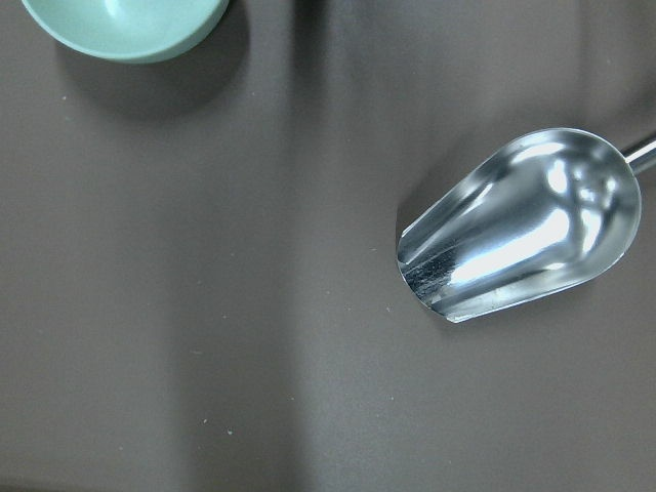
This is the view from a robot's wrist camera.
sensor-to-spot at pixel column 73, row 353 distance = 334 mm.
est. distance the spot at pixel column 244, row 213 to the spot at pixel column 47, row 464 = 230 mm.
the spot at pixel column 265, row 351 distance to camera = 332 mm.
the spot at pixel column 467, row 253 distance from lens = 310 mm.
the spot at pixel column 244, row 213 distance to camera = 328 mm.
